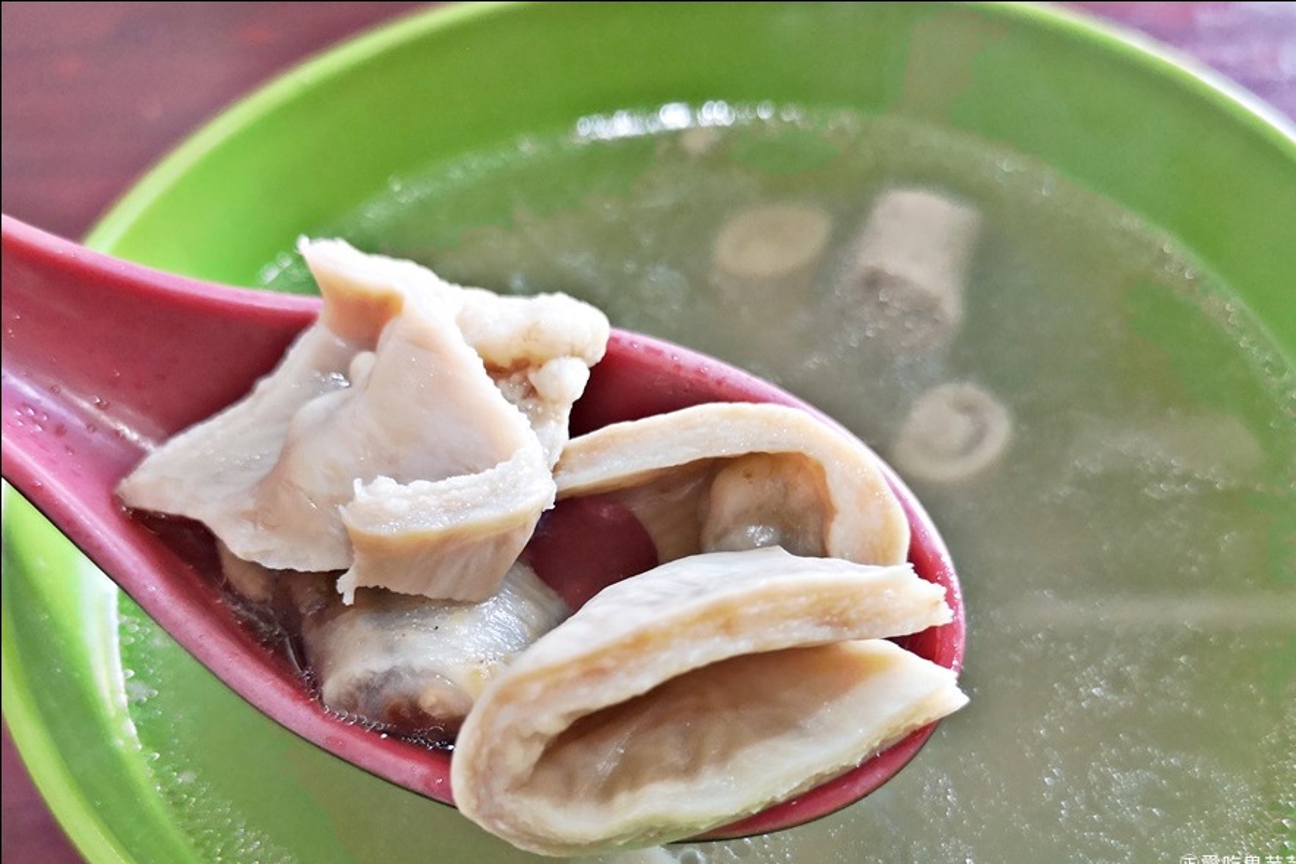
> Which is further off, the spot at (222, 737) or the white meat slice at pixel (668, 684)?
That's the spot at (222, 737).
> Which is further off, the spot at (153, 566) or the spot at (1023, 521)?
That's the spot at (1023, 521).
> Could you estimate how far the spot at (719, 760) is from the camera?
I'd say 5.6 inches.
